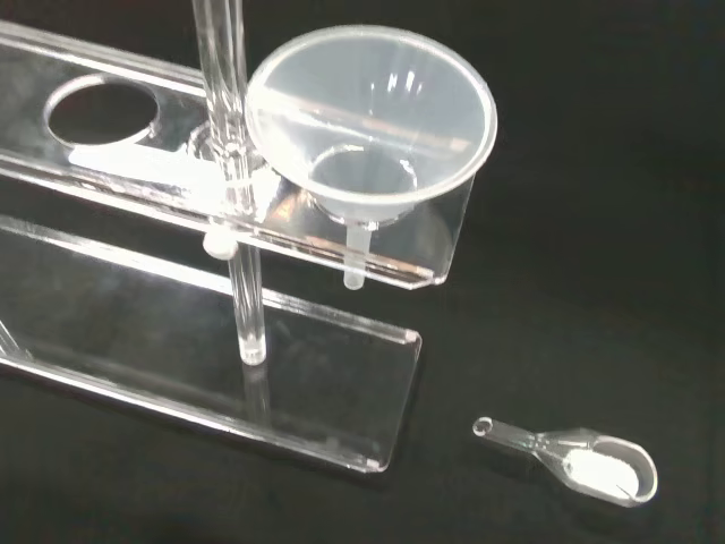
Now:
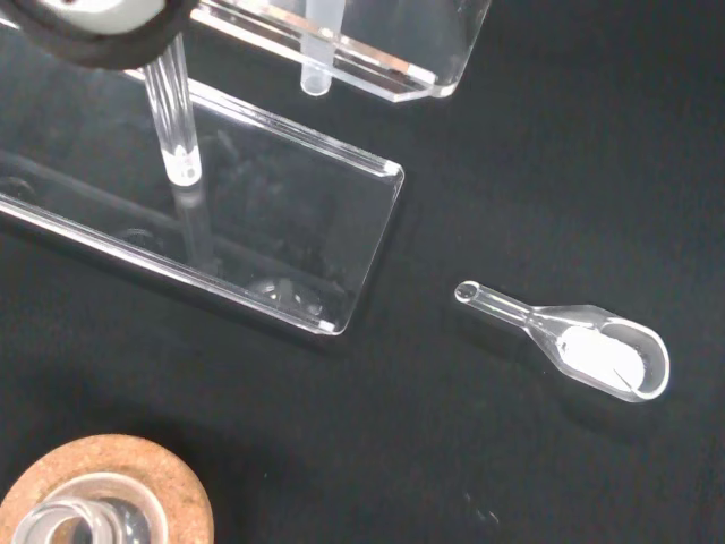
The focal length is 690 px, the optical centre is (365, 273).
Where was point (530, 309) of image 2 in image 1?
[535, 436]
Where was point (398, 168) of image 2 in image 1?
[416, 335]
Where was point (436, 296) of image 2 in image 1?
[457, 431]
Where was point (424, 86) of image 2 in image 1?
[427, 278]
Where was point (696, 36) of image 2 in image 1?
[636, 213]
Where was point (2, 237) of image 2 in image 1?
[118, 418]
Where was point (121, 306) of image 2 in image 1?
[210, 464]
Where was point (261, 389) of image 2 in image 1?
[325, 522]
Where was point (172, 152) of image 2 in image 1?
[246, 339]
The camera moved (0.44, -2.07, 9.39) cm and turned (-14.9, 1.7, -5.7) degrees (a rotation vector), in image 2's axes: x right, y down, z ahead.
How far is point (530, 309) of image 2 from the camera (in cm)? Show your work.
Match in image 1: (535, 436)
Lens distortion: small
Corrected for the turn = (535, 436) rotated by (14.9, -1.7, 5.7) degrees = (501, 268)
Disparity in y = 268 - 309 = -41 px
Pixels from centre = 268 - 273 = -5 px
Depth = (focal length · move down - pixels from centre · move ahead) / disparity = (690 · (-2.07) - (-5) · 9.39) / (-41) = (-1428.3 - (-46.95)) / (-41) = -1381.35 / (-41) = 33.7 cm
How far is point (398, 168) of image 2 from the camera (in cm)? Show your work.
Match in image 1: (416, 335)
Lens distortion: small
Corrected for the turn = (416, 335) rotated by (14.9, -1.7, 5.7) degrees = (398, 158)
Disparity in y = 158 - 168 = -10 px
Pixels from centre = 158 - 273 = -115 px
Depth = (focal length · move down - pixels from centre · move ahead) / disparity = (690 · (-2.07) - (-115) · 9.39) / (-10) = (-1428.3 - (-1079.85)) / (-10) = -348.45 / (-10) = 34.8 cm
